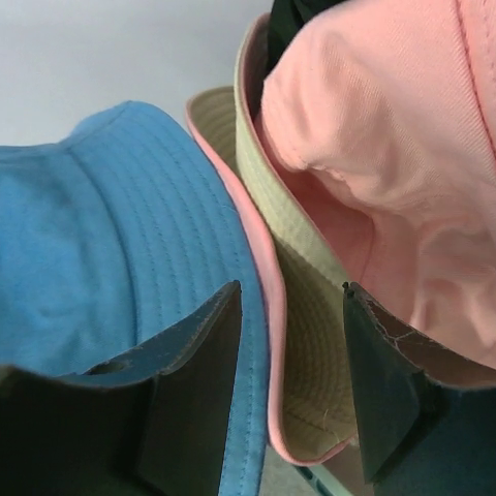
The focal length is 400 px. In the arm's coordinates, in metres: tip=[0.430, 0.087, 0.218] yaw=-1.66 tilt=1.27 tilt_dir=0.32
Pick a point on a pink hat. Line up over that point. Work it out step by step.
Pink hat: at (460, 126)
Where the gripper would land: (321, 296)
Gap right in the image ≈ 0.071 m
Gap up in the image ≈ 0.038 m
Image right, in the arm's axes = (cos(yaw), sin(yaw)) = (cos(-1.66), sin(-1.66)) = (-0.089, -0.996)
Image up, in the arm's axes = (-sin(yaw), cos(yaw)) = (0.996, -0.089)
Move = gap right × image right + gap up × image up = 0.071 × (-0.089, -0.996) + 0.038 × (0.996, -0.089) = (0.032, -0.074) m
Target = tip + move = (0.430, 0.087) + (0.032, -0.074) = (0.462, 0.013) m
Distance to move = √(0.032² + (-0.074)²) = 0.081 m
Lined up before the move (within 0.02 m)? 0.081 ≥ 0.02, so no
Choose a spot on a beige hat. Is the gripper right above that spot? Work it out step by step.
Beige hat: at (311, 407)
Where the gripper would land: (321, 296)
Gap right in the image ≈ -0.015 m
Gap up in the image ≈ -0.045 m
Image right, in the arm's axes = (cos(yaw), sin(yaw)) = (cos(-1.66), sin(-1.66)) = (-0.089, -0.996)
Image up, in the arm's axes = (-sin(yaw), cos(yaw)) = (0.996, -0.089)
Move = gap right × image right + gap up × image up = -0.015 × (-0.089, -0.996) + (-0.045) × (0.996, -0.089) = (-0.043, 0.019) m
Target = tip + move = (0.430, 0.087) + (-0.043, 0.019) = (0.387, 0.106) m
Distance to move = √((-0.043)² + 0.019²) = 0.047 m
Lined up (within 0.02 m)? 0.047 ≥ 0.02, so no
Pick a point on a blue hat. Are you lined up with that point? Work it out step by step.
Blue hat: at (104, 231)
Where the gripper would land: (321, 296)
Gap right in the image ≈ -0.070 m
Gap up in the image ≈ 0.030 m
Image right, in the arm's axes = (cos(yaw), sin(yaw)) = (cos(-1.66), sin(-1.66)) = (-0.089, -0.996)
Image up, in the arm's axes = (-sin(yaw), cos(yaw)) = (0.996, -0.089)
Move = gap right × image right + gap up × image up = -0.070 × (-0.089, -0.996) + 0.030 × (0.996, -0.089) = (0.036, 0.067) m
Target = tip + move = (0.430, 0.087) + (0.036, 0.067) = (0.466, 0.154) m
Distance to move = √(0.036² + 0.067²) = 0.076 m
Lined up (within 0.02 m)? 0.076 ≥ 0.02, so no
